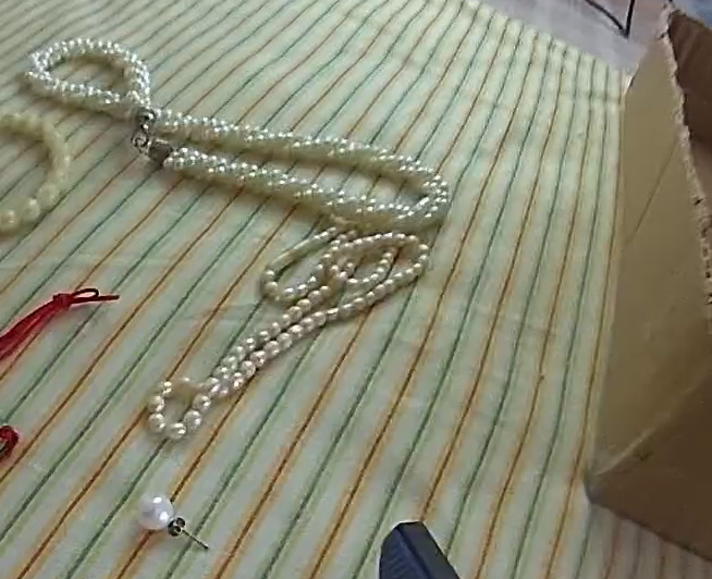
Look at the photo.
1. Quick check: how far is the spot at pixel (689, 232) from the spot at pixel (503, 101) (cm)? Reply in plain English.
Best guess: 15.4 centimeters.
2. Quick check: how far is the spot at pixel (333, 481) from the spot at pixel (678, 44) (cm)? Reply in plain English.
Best guess: 29.3 centimeters.
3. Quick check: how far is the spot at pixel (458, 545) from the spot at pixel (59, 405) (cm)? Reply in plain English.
Best guess: 10.7 centimeters.
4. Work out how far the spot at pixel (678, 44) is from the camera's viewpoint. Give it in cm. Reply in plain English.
30.9 centimeters.
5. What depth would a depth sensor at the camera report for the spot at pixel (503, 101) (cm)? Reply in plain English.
Approximately 30.3 centimeters.
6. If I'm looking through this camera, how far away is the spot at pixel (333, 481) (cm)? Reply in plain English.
16.0 centimeters.
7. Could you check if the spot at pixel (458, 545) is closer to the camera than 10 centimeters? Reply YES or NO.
NO
